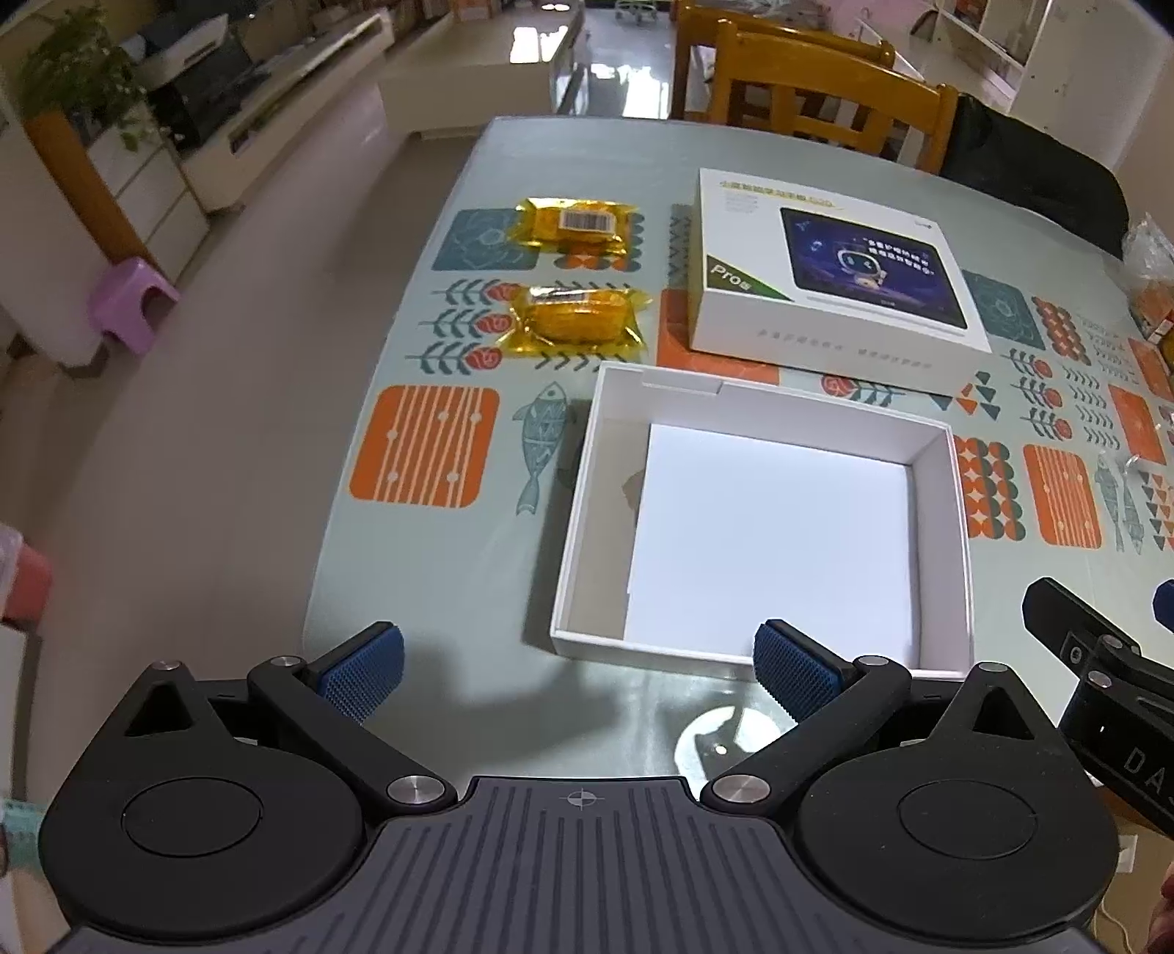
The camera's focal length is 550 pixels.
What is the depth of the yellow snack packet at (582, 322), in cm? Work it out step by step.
Actual span ≈ 9.7 cm
Edge pixels: (513, 321), (636, 323)
Span in pixels = √((636 - 513)² + (323 - 321)²) = 123 px
Depth = focal length · actual span / span in pixels = 550 · 9.7 / 123 = 43.4 cm
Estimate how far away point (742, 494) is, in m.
0.36
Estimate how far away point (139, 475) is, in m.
1.28
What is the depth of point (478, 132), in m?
1.88
